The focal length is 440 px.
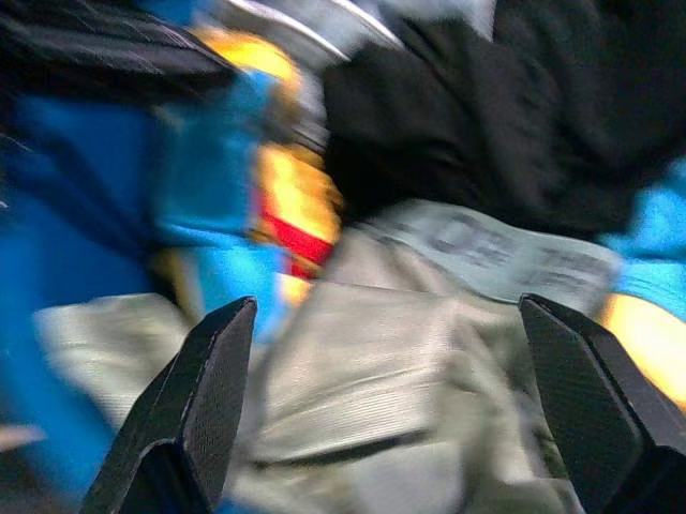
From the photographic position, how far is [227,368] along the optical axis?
8.7cm

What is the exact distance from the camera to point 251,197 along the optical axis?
0.608 feet

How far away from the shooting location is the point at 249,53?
7.21 inches

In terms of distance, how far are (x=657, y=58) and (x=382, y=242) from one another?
0.141m

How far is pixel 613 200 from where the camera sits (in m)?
0.194

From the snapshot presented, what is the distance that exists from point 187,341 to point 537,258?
15.8 cm

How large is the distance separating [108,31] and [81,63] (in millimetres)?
13

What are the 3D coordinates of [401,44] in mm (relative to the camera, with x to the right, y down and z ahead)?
(30, -105, 216)

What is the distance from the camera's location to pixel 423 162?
0.712 ft

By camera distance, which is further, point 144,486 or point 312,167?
point 312,167

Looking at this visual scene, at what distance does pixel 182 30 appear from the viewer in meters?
0.143

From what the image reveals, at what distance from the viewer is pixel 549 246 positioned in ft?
0.642

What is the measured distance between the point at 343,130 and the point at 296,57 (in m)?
0.043

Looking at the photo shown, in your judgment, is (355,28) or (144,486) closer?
(144,486)

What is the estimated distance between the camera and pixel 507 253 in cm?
19.8

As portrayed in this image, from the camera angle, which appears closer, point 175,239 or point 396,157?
point 175,239

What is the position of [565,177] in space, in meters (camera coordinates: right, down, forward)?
(0.105, -0.036, 0.201)
